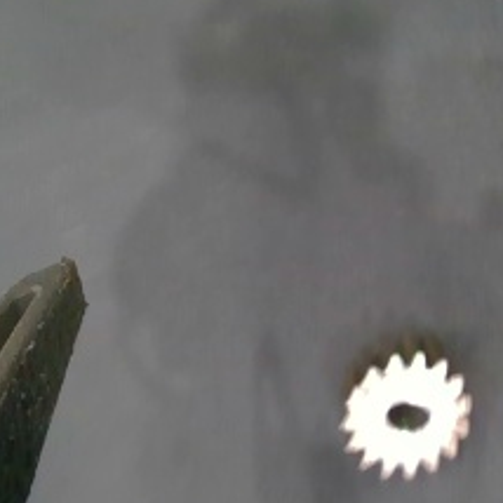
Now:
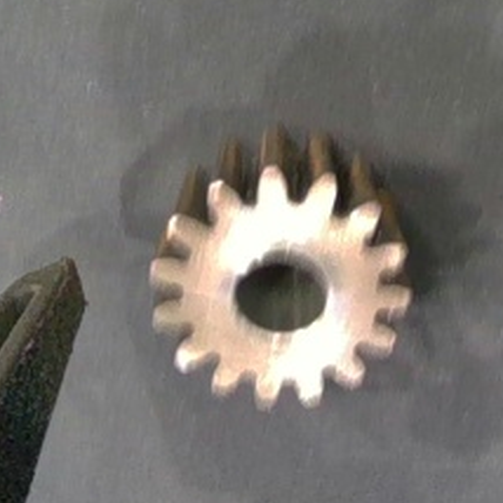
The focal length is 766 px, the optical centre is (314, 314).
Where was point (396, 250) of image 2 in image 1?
[468, 401]
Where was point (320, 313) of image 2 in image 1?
[425, 427]
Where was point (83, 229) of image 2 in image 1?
[294, 365]
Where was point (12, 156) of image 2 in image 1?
[270, 323]
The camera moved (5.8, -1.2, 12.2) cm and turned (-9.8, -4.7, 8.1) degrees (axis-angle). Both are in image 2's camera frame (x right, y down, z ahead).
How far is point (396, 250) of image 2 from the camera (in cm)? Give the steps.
Same point in image 1: (468, 401)
Lens distortion: small
Without the rotation = (468, 401) rotated by (9.8, 4.7, -8.1) degrees = (536, 243)
Shift in x = 536 - 396 = 140 px
Pixels from centre = 536 - 314 = 222 px
Depth = (focal length * move right - pixels from centre * move ahead) / shift = (766 * 5.8 - 222 * 12.2) / 140 = (4442.8 - 2708.4) / 140 = 1734.4 / 140 = 12.4 cm
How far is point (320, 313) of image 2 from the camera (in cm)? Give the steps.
Same point in image 1: (425, 427)
Lens distortion: small
Without the rotation = (425, 427) rotated by (9.8, 4.7, -8.1) degrees = (494, 275)
Shift in x = 494 - 320 = 174 px
Pixels from centre = 494 - 314 = 180 px
Depth = (focal length * move right - pixels from centre * move ahead) / shift = (766 * 5.8 - 180 * 12.2) / 174 = (4442.8 - 2196) / 174 = 2246.8 / 174 = 12.9 cm
